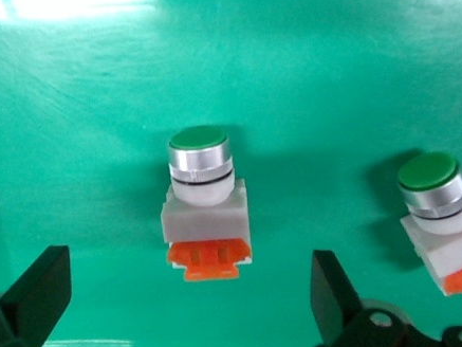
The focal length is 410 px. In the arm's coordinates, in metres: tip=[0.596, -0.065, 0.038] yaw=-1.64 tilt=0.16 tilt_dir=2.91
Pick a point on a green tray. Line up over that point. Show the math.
Green tray: at (88, 126)
Where the gripper would land: (193, 255)
Gap right in the picture: about -0.051 m
Gap up in the picture: about 0.051 m
Picture right, in the arm's axes = (cos(yaw), sin(yaw)) = (cos(-1.64), sin(-1.64)) = (-0.069, -0.998)
Picture up, in the arm's axes = (-sin(yaw), cos(yaw)) = (0.998, -0.069)
Move = gap right * picture right + gap up * picture up = -0.051 * (-0.069, -0.998) + 0.051 * (0.998, -0.069) = (0.054, 0.047) m
Target = tip + move = (0.596, -0.065) + (0.054, 0.047) = (0.650, -0.018) m
Length of the move = sqrt(0.054^2 + 0.047^2) = 0.072 m
Already lined up (within 0.02 m)? 0.072 >= 0.02, so no
